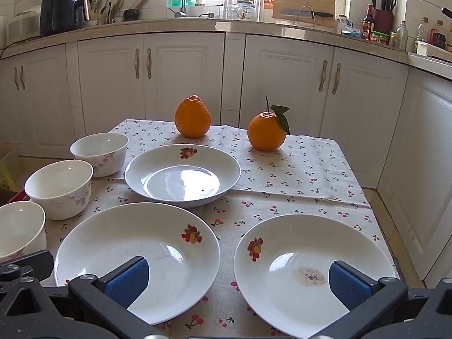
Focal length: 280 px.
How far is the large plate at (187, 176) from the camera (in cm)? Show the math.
Real size ≈ 17.9 cm
Opposite edges: (124, 176), (239, 176)
Apparent size = 239 − 124 = 115 px
Distance from the camera = focal length × real size / apparent size = 280 × 17.9 / 115 = 43.6 cm
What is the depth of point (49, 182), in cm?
36.3
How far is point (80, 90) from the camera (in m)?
1.207
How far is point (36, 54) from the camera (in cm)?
108.0
